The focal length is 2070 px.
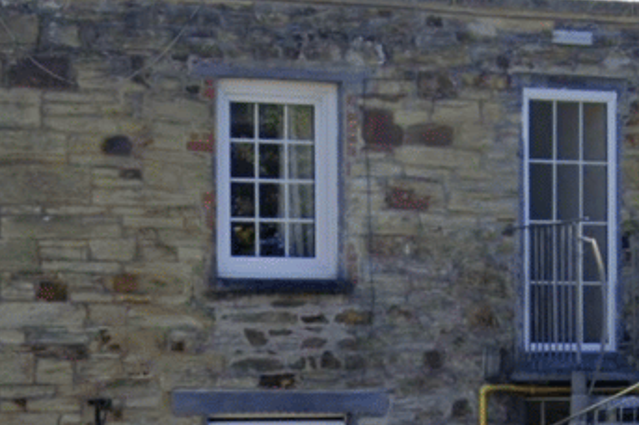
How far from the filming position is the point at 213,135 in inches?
549

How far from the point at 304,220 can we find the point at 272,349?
0.96 meters

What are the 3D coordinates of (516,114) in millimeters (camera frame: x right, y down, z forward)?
(1380, -684, 14435)

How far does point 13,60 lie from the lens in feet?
44.4

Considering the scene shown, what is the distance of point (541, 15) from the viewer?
14.5 meters

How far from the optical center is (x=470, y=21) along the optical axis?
1434 centimetres

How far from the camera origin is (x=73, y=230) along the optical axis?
13601 mm

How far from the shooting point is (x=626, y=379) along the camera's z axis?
14.1 meters

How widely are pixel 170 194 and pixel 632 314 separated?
3.41m

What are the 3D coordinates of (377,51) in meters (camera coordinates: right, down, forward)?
(0.40, -1.10, 14.16)

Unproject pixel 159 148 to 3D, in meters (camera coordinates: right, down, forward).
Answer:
(-1.06, -0.42, 13.79)

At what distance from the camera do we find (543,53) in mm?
14526

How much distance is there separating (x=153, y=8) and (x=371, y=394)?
2976mm

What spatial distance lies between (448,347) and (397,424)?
0.63 m

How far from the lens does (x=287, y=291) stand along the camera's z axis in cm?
1402

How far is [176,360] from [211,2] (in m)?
2.39

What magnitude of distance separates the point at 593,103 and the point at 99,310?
3855mm

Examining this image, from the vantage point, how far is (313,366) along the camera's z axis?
46.1ft
